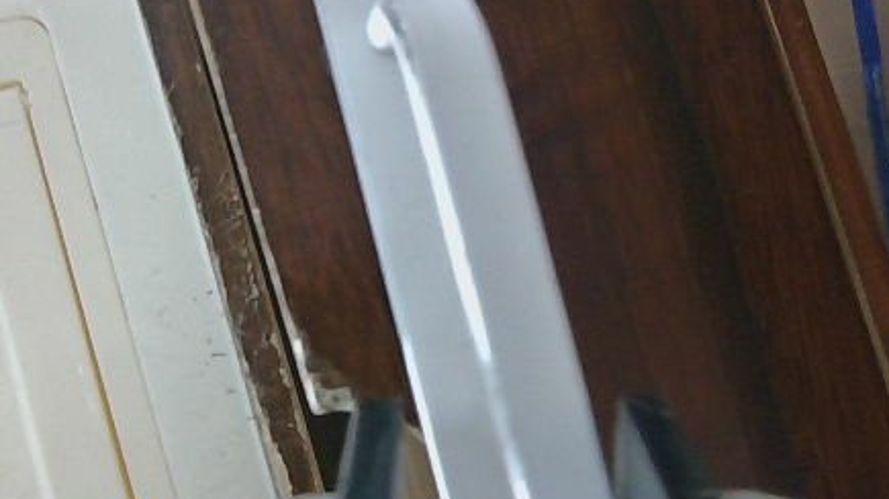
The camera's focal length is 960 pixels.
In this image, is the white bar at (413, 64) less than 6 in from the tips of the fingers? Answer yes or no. yes
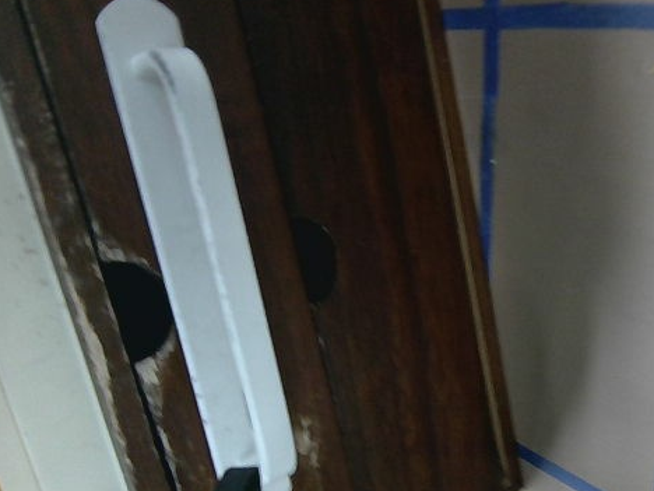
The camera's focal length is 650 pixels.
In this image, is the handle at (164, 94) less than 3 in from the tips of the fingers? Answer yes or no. no
